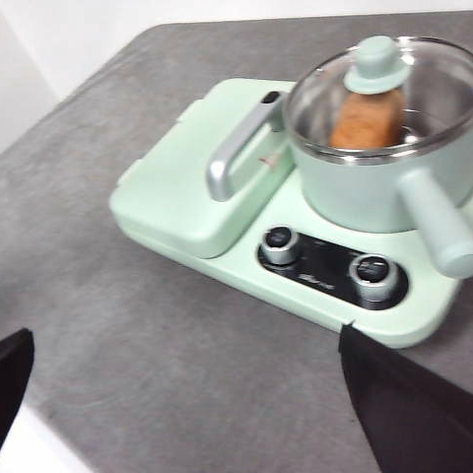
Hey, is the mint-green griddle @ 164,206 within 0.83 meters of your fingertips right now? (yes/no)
yes

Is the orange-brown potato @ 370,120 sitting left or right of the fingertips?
right

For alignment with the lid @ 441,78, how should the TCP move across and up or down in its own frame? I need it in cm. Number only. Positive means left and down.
(-21.4, -5.9)

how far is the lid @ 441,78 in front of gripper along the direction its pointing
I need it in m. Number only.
0.292

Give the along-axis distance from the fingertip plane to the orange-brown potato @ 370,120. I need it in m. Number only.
0.268

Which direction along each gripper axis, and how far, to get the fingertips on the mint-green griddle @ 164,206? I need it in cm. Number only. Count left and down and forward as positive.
(2.4, 6.8, 34.1)

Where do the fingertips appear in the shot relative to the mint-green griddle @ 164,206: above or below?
below

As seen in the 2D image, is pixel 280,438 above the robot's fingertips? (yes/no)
no

